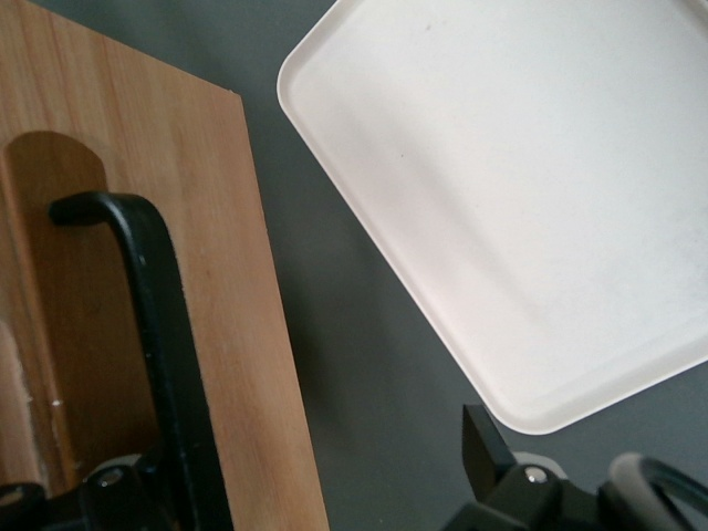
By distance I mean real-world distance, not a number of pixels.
The direct distance between point (84, 354) and point (498, 457) works out to 0.125 m.
Looking through the camera, point (361, 113) is about 0.367 m away.
The camera is separated from point (84, 354) by 0.133 m.
Point (186, 246) and point (498, 457) differ in depth, and the closer of them is point (498, 457).
Of point (220, 272) and point (194, 422), the more remote from the camera is point (220, 272).
The depth of point (64, 187) is 0.142 m.
In the real scene, point (64, 187) and point (194, 422) are separated by 0.091 m, point to point.
